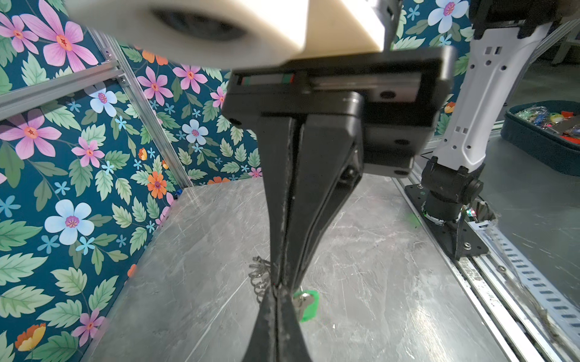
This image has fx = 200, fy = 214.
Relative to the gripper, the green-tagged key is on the right.
